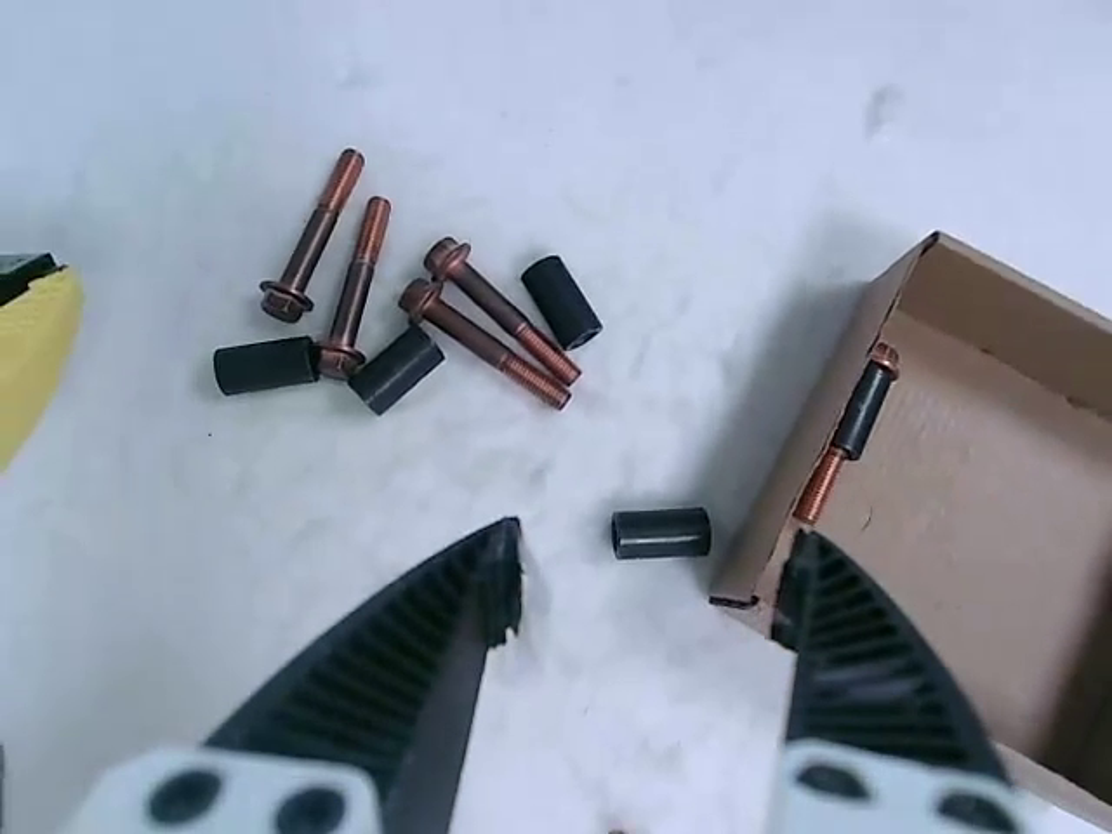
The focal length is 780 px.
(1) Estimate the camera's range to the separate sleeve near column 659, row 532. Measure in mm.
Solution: Roughly 281 millimetres.
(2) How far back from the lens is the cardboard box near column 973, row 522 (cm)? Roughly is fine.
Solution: Roughly 30 centimetres.
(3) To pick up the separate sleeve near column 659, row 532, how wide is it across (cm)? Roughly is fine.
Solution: Roughly 2 centimetres.
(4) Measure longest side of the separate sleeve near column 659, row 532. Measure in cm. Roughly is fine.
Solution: Roughly 4 centimetres.
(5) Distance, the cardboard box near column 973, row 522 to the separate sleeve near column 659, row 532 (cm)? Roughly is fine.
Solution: Roughly 13 centimetres.
